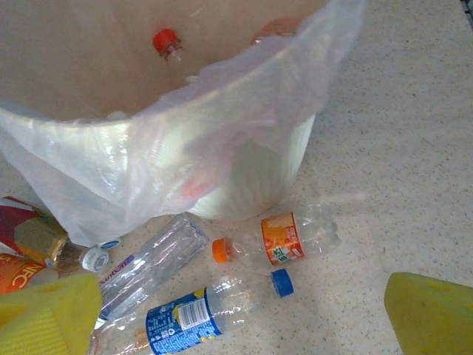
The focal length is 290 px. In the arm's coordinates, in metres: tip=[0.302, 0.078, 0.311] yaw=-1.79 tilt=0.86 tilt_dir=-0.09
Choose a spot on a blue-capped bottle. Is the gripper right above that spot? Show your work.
Blue-capped bottle: at (217, 310)
Spot straight below the gripper: (276, 296)
Offset right in the picture ≈ -0.067 m
Offset up in the picture ≈ -0.014 m
Picture right, in the arm's axes = (cos(yaw), sin(yaw)) = (cos(-1.79), sin(-1.79)) = (-0.217, -0.976)
Picture up, in the arm's axes = (-sin(yaw), cos(yaw)) = (0.976, -0.217)
Move = offset right × picture right + offset up × picture up = -0.067 × (-0.217, -0.976) + (-0.014) × (0.976, -0.217) = (0.001, 0.068) m
Goal = tip + move = (0.302, 0.078) + (0.001, 0.068) = (0.303, 0.146) m
Length of the move = √(0.001² + 0.068²) = 0.068 m
Lined up (within 0.02 m)? 0.068 ≥ 0.02, so no
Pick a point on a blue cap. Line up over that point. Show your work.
Blue cap: at (281, 280)
Spot straight below the gripper: (276, 296)
Offset right in the picture ≈ 0.007 m
Offset up in the picture ≈ 0.017 m
Picture right, in the arm's axes = (cos(yaw), sin(yaw)) = (cos(-1.79), sin(-1.79)) = (-0.217, -0.976)
Picture up, in the arm's axes = (-sin(yaw), cos(yaw)) = (0.976, -0.217)
Move = offset right × picture right + offset up × picture up = 0.007 × (-0.217, -0.976) + 0.017 × (0.976, -0.217) = (0.015, -0.011) m
Goal = tip + move = (0.302, 0.078) + (0.015, -0.011) = (0.317, 0.067) m
Length of the move = √(0.015² + (-0.011)²) = 0.019 m
Lined up before the move (within 0.02 m)? 0.019 < 0.02, so yes
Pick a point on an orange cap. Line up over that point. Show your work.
Orange cap: at (219, 248)
Spot straight below the gripper: (276, 296)
Offset right in the picture ≈ -0.068 m
Offset up in the picture ≈ 0.059 m
Picture right, in the arm's axes = (cos(yaw), sin(yaw)) = (cos(-1.79), sin(-1.79)) = (-0.217, -0.976)
Picture up, in the arm's axes = (-sin(yaw), cos(yaw)) = (0.976, -0.217)
Move = offset right × picture right + offset up × picture up = -0.068 × (-0.217, -0.976) + 0.059 × (0.976, -0.217) = (0.072, 0.054) m
Goal = tip + move = (0.302, 0.078) + (0.072, 0.054) = (0.374, 0.132) m
Length of the move = √(0.072² + 0.054²) = 0.090 m
Lined up before the move (within 0.02 m)? 0.090 ≥ 0.02, so no
